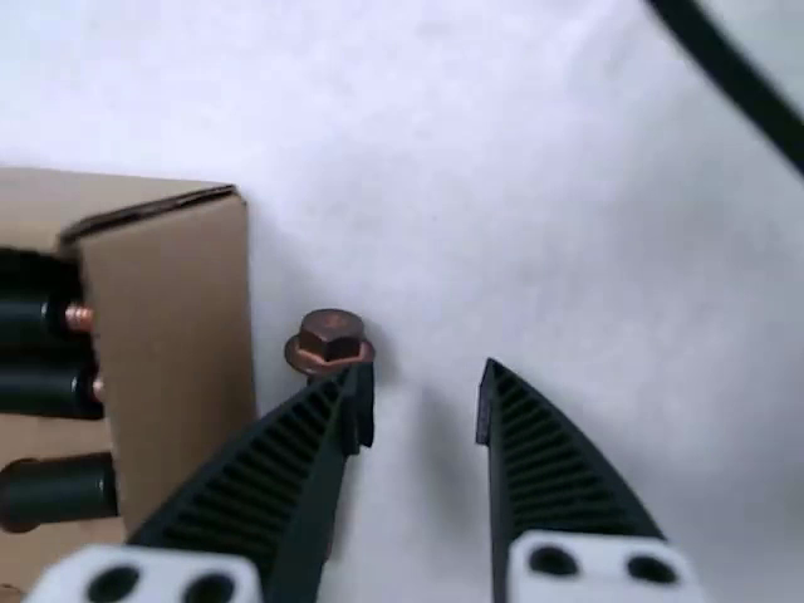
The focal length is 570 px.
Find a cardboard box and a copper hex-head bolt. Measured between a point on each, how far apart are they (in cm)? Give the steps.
Cardboard box: pixel (157, 245), depth ≈ 10.6 cm
Copper hex-head bolt: pixel (331, 342), depth ≈ 13.0 cm
Offset across the image ≈ 3.5 cm
Depth offset = 13.0 - 10.6 = 2.4 cm
Straight-line distance = sqrt(offset across the image^2 + depth offset^2) = sqrt(3.5^2 + 2.4^2) = 4.2 cm
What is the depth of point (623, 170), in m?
0.119
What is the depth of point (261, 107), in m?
0.131
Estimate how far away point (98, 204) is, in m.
0.104
